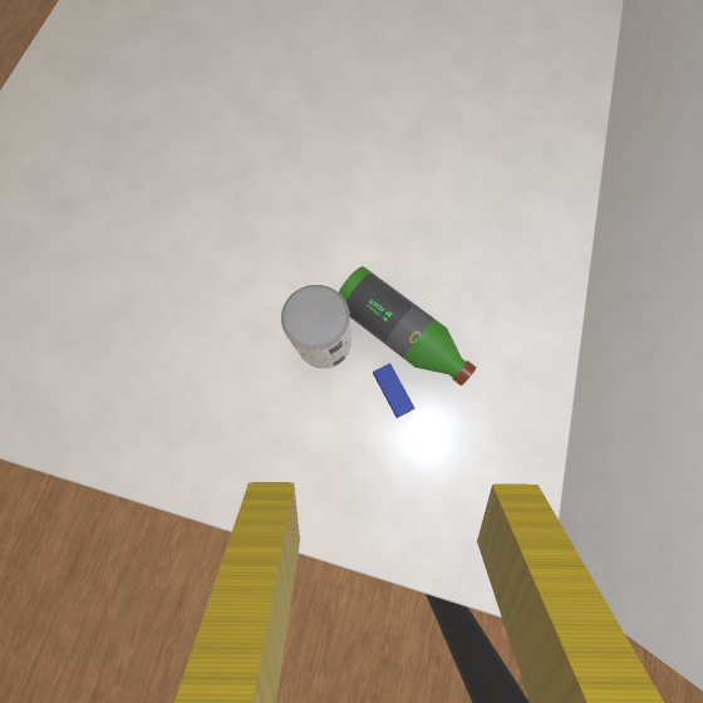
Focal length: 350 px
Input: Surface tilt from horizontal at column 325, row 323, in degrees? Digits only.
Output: 0
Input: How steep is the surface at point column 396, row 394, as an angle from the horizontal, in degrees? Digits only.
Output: 1
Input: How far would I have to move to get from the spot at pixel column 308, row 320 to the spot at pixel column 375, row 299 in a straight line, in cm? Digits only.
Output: 10
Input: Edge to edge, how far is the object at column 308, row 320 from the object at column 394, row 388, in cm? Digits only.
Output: 4
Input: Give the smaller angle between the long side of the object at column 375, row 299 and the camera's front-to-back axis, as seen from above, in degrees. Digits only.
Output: 46
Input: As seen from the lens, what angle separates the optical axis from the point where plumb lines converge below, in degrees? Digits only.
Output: 14
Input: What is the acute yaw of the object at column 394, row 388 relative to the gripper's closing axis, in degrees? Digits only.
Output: 63
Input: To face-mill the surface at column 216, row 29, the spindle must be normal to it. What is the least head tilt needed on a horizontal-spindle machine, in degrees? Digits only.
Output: 90
